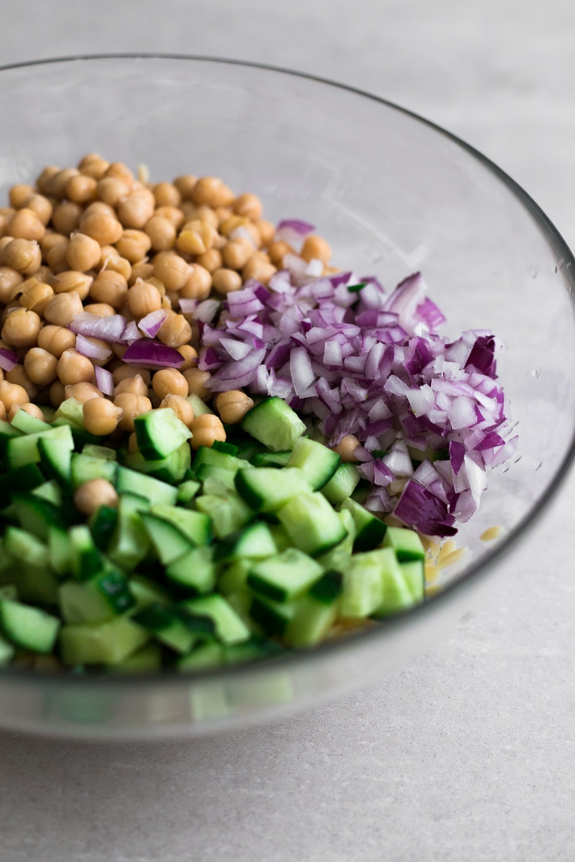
**how far between the diced cucumber @ x=101, y=641 and the point at x=382, y=452
Give it in cm. A rough figure will do. Tell me briefly.**
Looks like 11 centimetres.

**Is the diced cucumber @ x=101, y=641 at a shallower depth than the point at x=364, y=403? Yes or no?**
yes

**How far away from the viewer does the point at x=382, y=452 sit in cm? A rough figure will do. Tell me briefly.**
Roughly 38 centimetres.

**dist the point at x=456, y=731 to the point at x=364, y=403 in cm? A rough figure will do. Tell me briefly.**
Somewhere around 10 centimetres.

**Depth to the point at x=25, y=507, please. Give it in cm. A rough figure will do. Answer in a sentence.**
Its depth is about 32 centimetres.

**depth of the point at x=456, y=731
Give it in cm. A rough figure will do. Tell me briefly.**
Depth: 37 centimetres.

